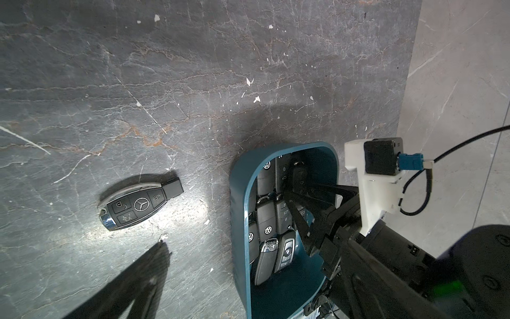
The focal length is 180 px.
With the camera's leftward direction counted as positive, is the sideways correction the gripper needs to line up with the car key located at (137, 202) negative or positive?
A: positive
B: negative
A
Suppose a hand presses on the camera-view left side of the car key located at (137, 202) and shoves it sideways; will the car key located at (137, 202) go toward the gripper or away from the gripper?
A: away from the gripper
B: toward the gripper
B
